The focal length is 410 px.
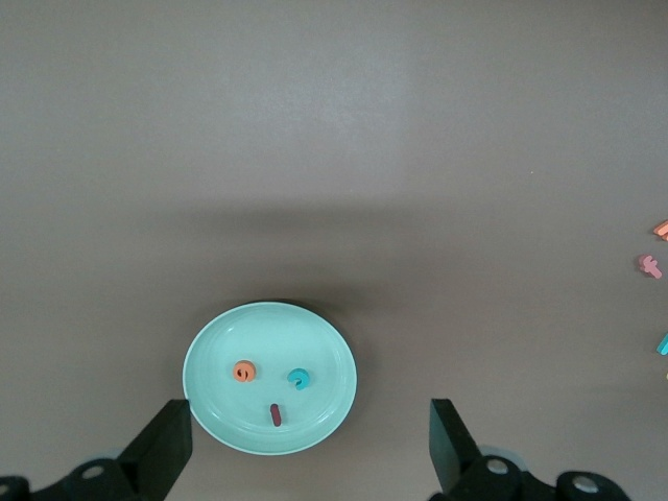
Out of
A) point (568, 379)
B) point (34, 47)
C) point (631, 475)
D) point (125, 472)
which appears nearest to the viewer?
point (125, 472)

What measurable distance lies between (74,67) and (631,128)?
0.584 m

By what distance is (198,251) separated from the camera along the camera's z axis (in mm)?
447

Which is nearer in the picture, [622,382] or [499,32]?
[499,32]

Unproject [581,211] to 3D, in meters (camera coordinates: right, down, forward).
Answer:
(0.278, -0.050, 0.456)

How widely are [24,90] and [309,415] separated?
0.464 meters

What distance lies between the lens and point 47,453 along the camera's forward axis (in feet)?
1.640

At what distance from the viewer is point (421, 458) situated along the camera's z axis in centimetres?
52.8

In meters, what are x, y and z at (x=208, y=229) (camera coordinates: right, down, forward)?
(-0.141, -0.028, 0.442)

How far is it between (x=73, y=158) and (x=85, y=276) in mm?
128

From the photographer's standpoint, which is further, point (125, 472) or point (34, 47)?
point (34, 47)

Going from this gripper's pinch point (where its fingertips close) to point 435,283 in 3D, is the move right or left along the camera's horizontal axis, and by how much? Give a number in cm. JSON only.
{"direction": "right", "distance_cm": 12.5}

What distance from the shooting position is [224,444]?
1.566 feet

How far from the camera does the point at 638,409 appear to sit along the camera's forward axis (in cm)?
52.5

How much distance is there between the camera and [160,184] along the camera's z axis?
428 mm

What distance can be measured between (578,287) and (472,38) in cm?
30.8

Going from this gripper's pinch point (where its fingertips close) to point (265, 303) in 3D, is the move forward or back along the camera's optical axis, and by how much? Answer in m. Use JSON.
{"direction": "forward", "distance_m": 0.274}

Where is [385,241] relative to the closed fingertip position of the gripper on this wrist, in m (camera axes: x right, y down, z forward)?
(0.065, -0.077, 0.290)

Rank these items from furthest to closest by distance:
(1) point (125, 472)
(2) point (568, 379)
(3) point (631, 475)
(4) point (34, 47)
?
(3) point (631, 475) → (2) point (568, 379) → (4) point (34, 47) → (1) point (125, 472)

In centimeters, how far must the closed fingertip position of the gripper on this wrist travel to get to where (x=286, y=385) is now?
33.9

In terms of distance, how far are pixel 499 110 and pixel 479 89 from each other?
0.101 feet

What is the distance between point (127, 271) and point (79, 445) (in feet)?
0.789

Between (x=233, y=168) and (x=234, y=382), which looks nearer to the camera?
(x=233, y=168)

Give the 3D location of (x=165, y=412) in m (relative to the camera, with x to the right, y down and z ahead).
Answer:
(-0.059, 0.054, 0.137)

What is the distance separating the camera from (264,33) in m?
0.397

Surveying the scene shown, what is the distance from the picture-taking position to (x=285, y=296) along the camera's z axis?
1.525ft

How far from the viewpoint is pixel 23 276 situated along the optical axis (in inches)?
17.48
